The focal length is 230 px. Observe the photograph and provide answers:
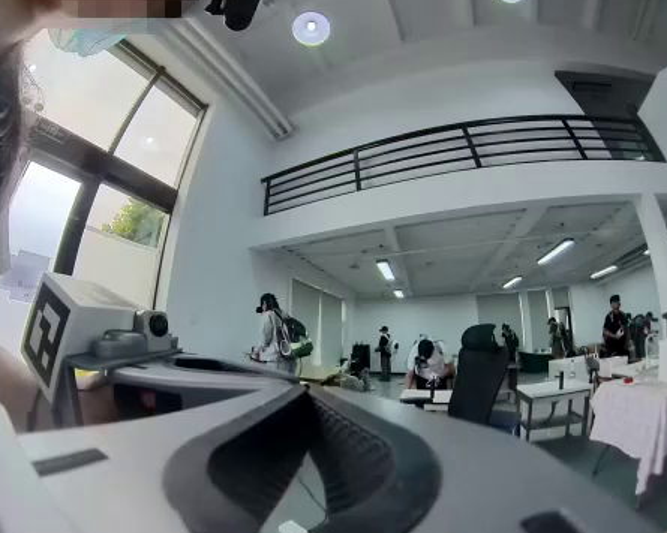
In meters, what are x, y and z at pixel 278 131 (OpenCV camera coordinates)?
(-0.944, -2.413, 3.629)

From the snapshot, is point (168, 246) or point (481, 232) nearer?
point (168, 246)

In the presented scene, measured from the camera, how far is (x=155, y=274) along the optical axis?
208.8cm

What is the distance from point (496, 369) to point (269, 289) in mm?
3111

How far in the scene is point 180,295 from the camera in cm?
209.0

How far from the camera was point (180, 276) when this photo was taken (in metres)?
2.116

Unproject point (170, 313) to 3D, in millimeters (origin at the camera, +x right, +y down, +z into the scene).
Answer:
(-1662, 469, 1950)

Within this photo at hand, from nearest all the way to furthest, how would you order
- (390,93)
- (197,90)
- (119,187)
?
(119,187) < (197,90) < (390,93)

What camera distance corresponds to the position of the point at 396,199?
246.6cm

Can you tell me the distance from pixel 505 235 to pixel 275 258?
3.720m

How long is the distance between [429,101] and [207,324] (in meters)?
4.238

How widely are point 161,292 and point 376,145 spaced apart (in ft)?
10.605

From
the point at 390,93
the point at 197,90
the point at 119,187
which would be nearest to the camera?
the point at 119,187

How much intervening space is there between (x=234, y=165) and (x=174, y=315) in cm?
220.9

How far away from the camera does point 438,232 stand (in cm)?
321.8

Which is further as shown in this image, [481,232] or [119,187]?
[481,232]

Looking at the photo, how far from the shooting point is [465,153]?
8.151 feet

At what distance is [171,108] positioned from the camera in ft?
7.847

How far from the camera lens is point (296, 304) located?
14.426ft

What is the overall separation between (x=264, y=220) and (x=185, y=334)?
1873mm

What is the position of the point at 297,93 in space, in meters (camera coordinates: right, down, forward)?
(-0.576, -3.026, 3.409)

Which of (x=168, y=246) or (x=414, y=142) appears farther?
(x=414, y=142)

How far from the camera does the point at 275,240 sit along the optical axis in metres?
3.028
